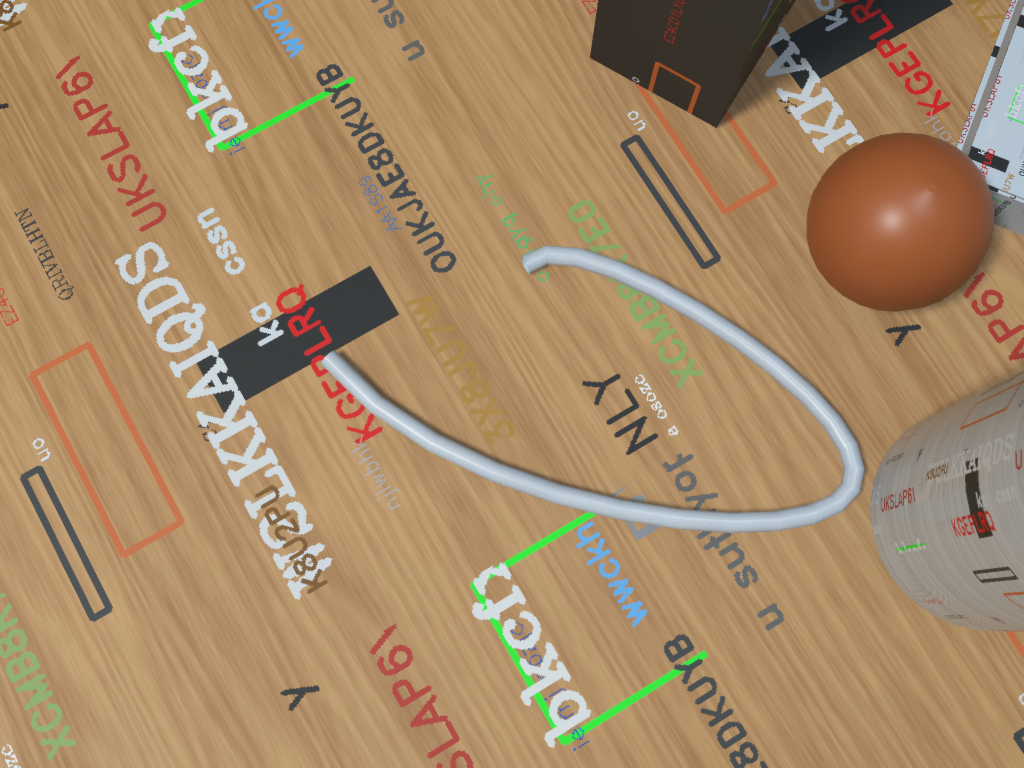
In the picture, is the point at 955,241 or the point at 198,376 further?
the point at 198,376

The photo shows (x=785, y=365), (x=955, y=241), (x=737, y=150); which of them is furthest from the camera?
(x=737, y=150)

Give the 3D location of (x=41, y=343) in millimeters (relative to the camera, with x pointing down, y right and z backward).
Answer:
(-14, -160, -364)

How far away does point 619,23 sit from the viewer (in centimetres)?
35.7

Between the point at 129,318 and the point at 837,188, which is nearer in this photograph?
the point at 837,188

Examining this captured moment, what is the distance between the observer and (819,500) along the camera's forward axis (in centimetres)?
34.8

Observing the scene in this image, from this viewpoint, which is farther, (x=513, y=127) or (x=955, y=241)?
(x=513, y=127)

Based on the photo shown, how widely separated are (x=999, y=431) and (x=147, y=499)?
257 mm

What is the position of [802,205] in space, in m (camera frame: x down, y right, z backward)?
(-0.063, 0.102, -0.376)

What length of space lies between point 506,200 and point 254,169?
3.53 inches

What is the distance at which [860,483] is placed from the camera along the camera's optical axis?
0.348 metres

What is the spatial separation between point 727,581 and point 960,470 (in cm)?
9.3

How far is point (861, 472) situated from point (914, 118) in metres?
0.132

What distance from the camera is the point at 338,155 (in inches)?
14.93

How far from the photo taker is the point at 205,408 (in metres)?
0.359

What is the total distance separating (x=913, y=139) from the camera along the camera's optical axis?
1.076 feet

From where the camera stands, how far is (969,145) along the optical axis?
37.1 centimetres

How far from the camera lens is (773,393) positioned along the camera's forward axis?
0.361m

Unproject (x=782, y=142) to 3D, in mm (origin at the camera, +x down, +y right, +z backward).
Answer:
(-86, 96, -381)

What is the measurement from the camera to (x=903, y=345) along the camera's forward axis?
36.5 centimetres

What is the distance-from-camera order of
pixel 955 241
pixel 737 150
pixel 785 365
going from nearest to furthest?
pixel 955 241 < pixel 785 365 < pixel 737 150

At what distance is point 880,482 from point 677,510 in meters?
0.065

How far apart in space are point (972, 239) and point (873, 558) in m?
0.106
